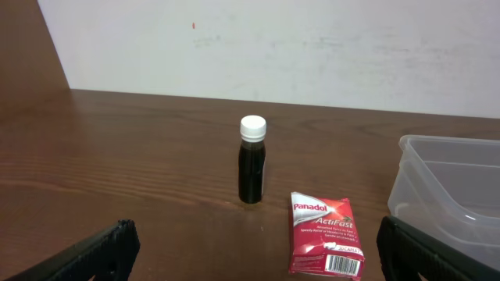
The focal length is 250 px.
Sorting by position in the frame with the highest in the image listed first, which of the white cap near x=252, y=129 or the red packet near x=326, y=253 comes first?
the white cap
To centre the red packet near x=326, y=253 in the frame, would a left or right pan of the camera help?
right
